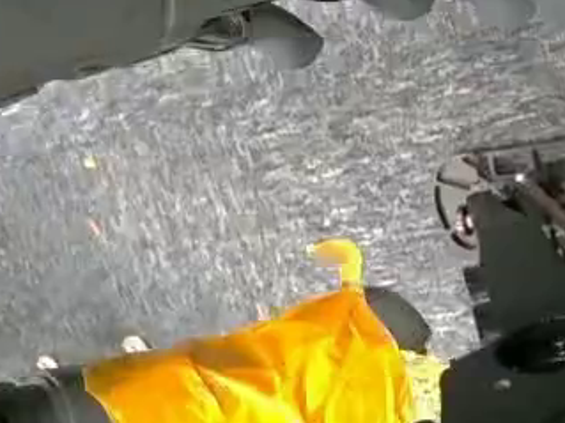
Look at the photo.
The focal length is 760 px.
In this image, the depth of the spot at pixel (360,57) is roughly 73 centimeters.
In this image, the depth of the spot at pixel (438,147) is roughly 71 centimeters.
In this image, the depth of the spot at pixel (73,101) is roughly 99 centimeters.
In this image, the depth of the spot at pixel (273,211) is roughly 86 centimeters.
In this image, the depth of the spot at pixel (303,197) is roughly 83 centimeters.
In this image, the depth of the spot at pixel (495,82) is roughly 66 centimeters.
